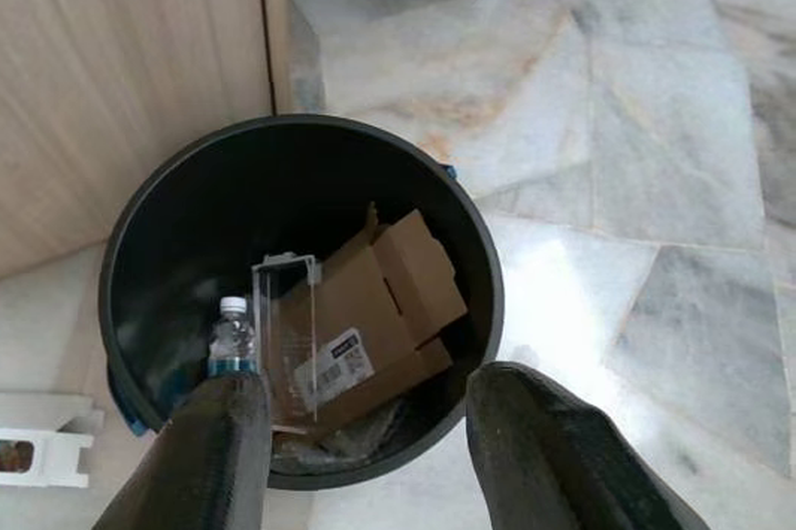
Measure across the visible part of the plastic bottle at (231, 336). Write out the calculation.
True span ~ 4.3 cm
Opposite edges: (212, 337), (252, 335)
Span in the image = sqrt((252 - 212)**2 + (337 - 335)**2) = 40 px
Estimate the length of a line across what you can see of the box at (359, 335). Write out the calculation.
True span ~ 14.0 cm
Opposite edges: (323, 271), (393, 396)
Span in the image = sqrt((393 - 323)**2 + (396 - 271)**2) = 143 px
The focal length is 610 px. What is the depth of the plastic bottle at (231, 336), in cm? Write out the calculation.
Depth = focal length * true span / span in the image = 610 * 4.3 / 40 = 65.6 cm
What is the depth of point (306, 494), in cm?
65.4
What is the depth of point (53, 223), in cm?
58.0
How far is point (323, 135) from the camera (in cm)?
48.1
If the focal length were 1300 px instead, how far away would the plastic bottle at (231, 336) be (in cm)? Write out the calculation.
Depth = focal length * true span / span in the image = 1300 * 4.3 / 40 = 139.8 cm
